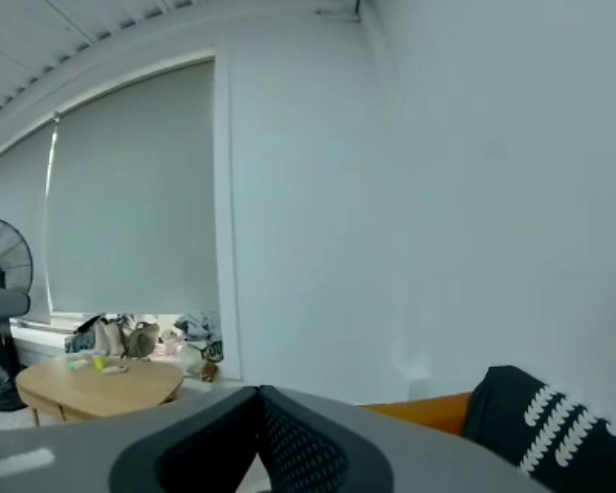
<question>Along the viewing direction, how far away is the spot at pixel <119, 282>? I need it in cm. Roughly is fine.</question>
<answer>129 cm</answer>
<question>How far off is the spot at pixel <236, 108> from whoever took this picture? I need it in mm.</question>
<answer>1240 mm</answer>
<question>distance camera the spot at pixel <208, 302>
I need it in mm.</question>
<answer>1294 mm</answer>
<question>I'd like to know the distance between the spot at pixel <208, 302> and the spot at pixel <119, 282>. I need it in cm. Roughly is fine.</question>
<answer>73 cm</answer>
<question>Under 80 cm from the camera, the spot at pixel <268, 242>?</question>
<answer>nope</answer>
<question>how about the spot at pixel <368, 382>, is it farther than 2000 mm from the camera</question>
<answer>nope</answer>
